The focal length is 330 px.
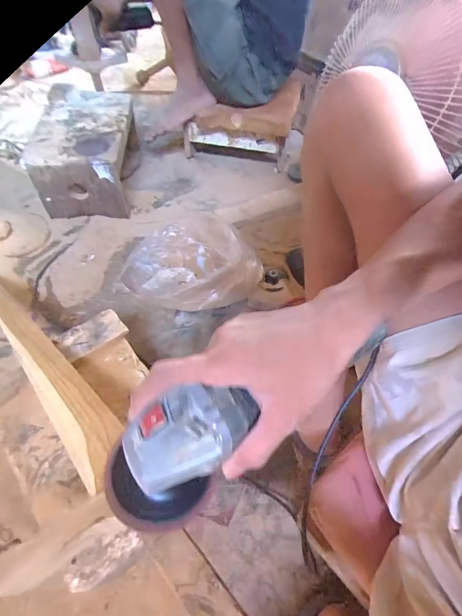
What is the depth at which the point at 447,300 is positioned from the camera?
352 mm

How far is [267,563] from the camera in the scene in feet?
1.704

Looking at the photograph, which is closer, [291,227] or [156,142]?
[291,227]

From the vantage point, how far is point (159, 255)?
83.9 centimetres

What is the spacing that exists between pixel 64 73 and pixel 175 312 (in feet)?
4.243

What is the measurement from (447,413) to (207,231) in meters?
0.665

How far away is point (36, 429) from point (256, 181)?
3.026ft

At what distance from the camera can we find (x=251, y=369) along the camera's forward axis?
0.238 meters

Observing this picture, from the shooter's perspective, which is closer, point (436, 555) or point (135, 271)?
point (436, 555)

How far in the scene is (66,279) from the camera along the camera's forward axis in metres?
0.811

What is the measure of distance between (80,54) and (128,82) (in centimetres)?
48.2

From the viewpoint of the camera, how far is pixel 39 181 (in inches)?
33.05

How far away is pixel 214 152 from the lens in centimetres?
115.3

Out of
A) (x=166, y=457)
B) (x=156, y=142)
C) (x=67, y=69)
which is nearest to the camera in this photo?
(x=166, y=457)

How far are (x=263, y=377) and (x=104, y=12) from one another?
56.75 inches

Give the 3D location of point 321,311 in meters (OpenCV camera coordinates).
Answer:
(0.068, 0.003, 0.251)

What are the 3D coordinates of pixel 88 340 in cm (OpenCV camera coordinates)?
(-23.3, 5.3, 54.4)

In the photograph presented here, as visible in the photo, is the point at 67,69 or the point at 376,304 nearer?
the point at 376,304

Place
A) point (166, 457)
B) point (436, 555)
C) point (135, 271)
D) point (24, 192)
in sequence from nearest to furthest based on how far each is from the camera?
1. point (166, 457)
2. point (436, 555)
3. point (135, 271)
4. point (24, 192)

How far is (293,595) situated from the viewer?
496 mm

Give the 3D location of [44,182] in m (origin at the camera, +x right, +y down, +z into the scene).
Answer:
(-0.474, -0.318, 0.845)

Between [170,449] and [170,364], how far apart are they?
61 mm

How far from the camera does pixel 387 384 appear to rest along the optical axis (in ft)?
1.279
